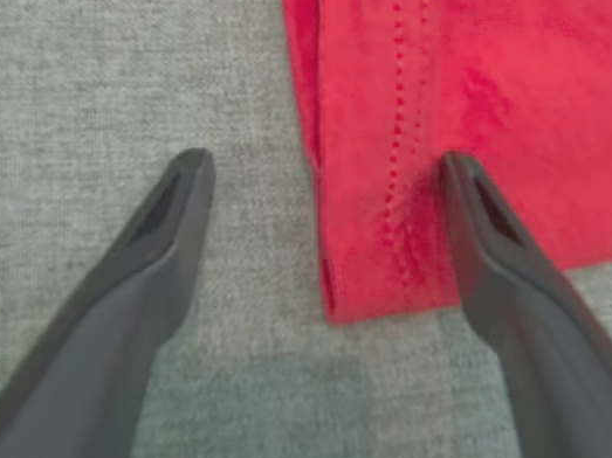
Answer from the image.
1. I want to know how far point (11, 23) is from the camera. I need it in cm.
9.7 centimeters.
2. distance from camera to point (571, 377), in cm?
6.8 centimeters.
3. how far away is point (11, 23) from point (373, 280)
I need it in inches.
3.1 inches.
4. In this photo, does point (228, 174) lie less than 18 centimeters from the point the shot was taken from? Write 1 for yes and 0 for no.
1
